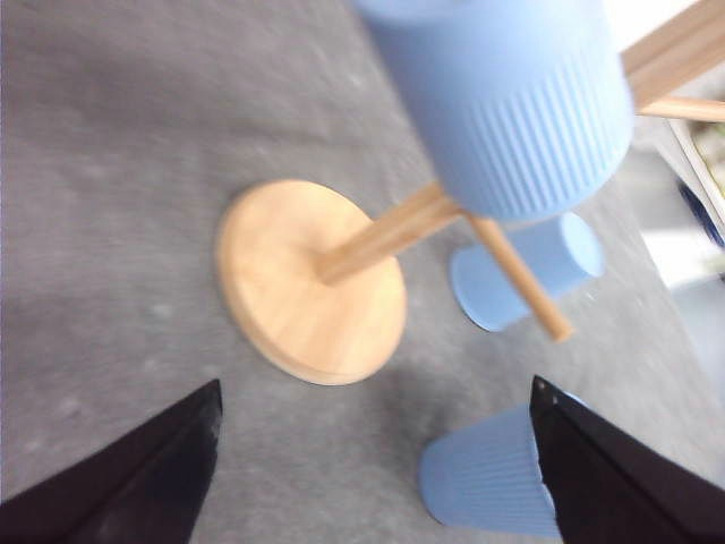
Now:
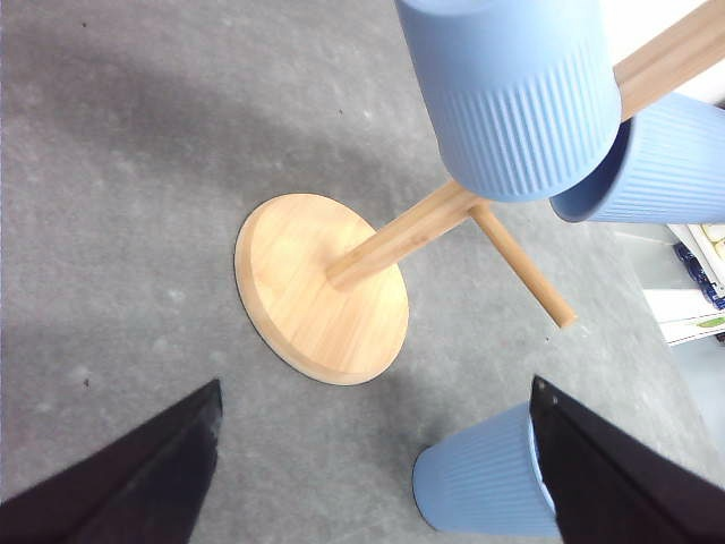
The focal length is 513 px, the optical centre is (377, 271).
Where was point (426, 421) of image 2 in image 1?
[429, 413]
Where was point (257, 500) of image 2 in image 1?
[260, 517]
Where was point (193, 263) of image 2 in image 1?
[177, 272]
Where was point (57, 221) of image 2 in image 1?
[25, 243]
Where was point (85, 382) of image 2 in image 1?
[75, 414]
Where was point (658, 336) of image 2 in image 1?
[665, 296]
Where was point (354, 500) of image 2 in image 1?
[359, 504]
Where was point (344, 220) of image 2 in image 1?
[334, 207]
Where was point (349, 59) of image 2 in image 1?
[334, 21]
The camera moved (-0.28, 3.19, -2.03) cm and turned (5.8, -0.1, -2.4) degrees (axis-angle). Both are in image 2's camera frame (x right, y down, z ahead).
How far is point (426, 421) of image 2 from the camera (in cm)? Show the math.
In image 1: (429, 413)
Lens distortion: small
Without the rotation = (429, 413) rotated by (-5.8, 0.1, 2.4) degrees = (424, 473)
Disparity in y = 473 - 421 = 52 px
Pixels from centre = 473 - 271 = 202 px
Depth = (focal length · move down - pixels from centre · move ahead) / disparity = (513 · 3.19 - 202 · (-2.03)) / 52 = (1636.47 - (-410.06)) / 52 = 2046.53 / 52 = 39.4 cm
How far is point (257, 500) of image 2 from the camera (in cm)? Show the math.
In image 1: (260, 517)
Lens distortion: small
Without the rotation = (260, 517) rotated by (-5.8, 0.1, 2.4) degrees = (243, 579)
Disparity in y = 579 - 500 = 79 px
Pixels from centre = 579 - 271 = 308 px
Depth = (focal length · move down - pixels from centre · move ahead) / disparity = (513 · 3.19 - 308 · (-2.03)) / 79 = (1636.47 - (-625.24)) / 79 = 2261.71 / 79 = 28.6 cm
